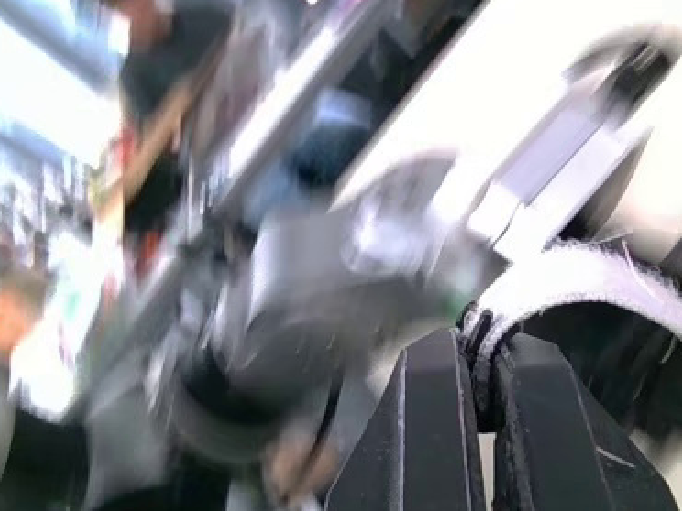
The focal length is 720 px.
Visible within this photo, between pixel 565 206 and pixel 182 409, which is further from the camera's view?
pixel 182 409

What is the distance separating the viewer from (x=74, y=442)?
31.7cm

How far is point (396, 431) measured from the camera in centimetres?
7.2

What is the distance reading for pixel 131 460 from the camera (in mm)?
315

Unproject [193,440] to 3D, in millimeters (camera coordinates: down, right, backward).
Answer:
(76, -59, -296)

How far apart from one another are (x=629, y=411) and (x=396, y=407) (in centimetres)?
14.2

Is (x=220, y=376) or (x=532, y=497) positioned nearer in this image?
(x=532, y=497)

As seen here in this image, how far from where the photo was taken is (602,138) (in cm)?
15.3

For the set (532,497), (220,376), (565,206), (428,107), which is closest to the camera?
(532,497)

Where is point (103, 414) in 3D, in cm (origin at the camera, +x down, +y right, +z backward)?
(7.0, -10.3, -32.4)

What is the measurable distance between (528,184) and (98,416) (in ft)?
0.788

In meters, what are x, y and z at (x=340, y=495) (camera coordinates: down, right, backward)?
(0.023, 0.000, -0.069)

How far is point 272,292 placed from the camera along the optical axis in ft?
0.772

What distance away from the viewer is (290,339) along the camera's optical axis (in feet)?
0.805

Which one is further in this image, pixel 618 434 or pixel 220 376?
pixel 220 376

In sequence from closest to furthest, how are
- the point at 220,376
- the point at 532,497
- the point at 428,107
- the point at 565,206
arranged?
the point at 532,497
the point at 565,206
the point at 220,376
the point at 428,107

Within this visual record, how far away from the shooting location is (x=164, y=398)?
298 millimetres

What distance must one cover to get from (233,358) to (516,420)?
200mm

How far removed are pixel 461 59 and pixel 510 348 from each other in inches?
24.38

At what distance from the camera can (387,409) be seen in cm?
7.8

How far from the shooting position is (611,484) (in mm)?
63

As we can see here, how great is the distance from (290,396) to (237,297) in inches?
1.84

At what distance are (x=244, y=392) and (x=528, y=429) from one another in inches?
8.57
